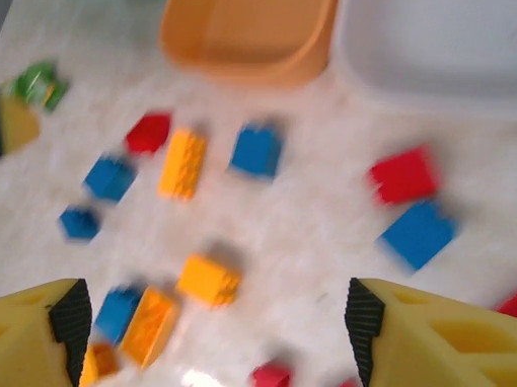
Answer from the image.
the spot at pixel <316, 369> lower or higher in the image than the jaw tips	Lower.
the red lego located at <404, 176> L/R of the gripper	Right.
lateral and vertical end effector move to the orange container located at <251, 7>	Right 3.7cm, up 2.4cm.
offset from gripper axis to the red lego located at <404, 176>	Right 13.2cm, down 6.6cm.
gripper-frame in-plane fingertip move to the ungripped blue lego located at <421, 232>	Right 13.6cm, down 9.3cm.
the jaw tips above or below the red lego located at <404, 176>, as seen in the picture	Below.
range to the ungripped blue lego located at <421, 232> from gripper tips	21.9cm.
